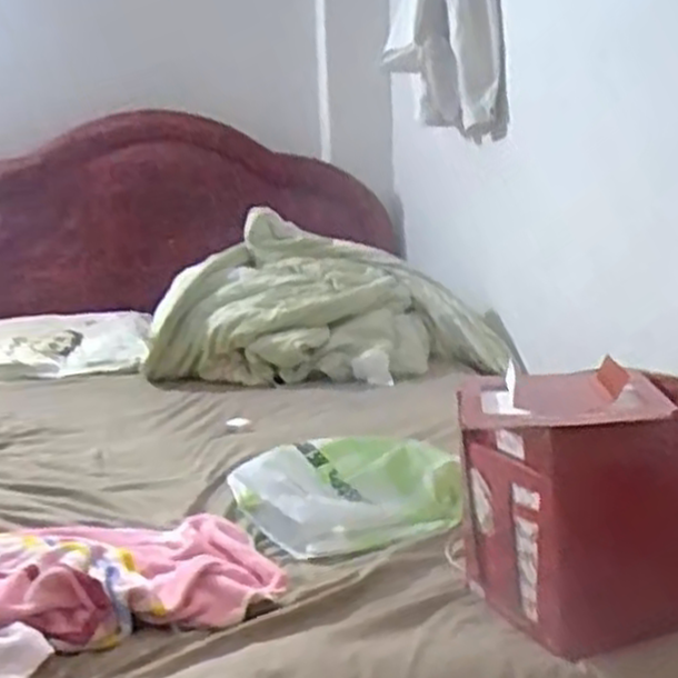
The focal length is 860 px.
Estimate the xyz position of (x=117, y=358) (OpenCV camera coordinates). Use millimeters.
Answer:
(-552, 49, 2140)

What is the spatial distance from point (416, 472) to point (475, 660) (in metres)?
0.44

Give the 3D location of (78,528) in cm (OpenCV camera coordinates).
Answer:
(-36.1, 26.3, 118.3)

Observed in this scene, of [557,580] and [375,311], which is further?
[375,311]

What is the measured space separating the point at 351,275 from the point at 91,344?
2.277ft

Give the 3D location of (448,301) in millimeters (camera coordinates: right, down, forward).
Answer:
(252, -85, 1978)

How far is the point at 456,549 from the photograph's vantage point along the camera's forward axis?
1.12 metres

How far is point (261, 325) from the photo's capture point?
1.93m

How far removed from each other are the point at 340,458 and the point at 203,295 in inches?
33.74

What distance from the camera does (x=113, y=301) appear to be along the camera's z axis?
2550 millimetres

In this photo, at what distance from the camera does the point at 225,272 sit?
6.548 ft

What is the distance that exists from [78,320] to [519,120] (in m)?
1.26

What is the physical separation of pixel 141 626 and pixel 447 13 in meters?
1.55

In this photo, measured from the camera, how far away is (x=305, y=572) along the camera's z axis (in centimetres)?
104.7

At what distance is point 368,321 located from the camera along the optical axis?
1.88 meters

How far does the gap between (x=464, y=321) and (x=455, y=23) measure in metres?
0.69

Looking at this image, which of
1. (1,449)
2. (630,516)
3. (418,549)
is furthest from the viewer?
(1,449)

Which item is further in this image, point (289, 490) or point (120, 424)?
point (120, 424)

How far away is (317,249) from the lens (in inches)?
81.43

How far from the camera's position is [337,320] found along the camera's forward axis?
6.220 ft

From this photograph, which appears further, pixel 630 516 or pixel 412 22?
pixel 412 22

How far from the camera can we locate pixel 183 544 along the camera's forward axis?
109.7cm

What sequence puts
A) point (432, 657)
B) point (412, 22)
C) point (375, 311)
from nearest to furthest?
point (432, 657) < point (375, 311) < point (412, 22)
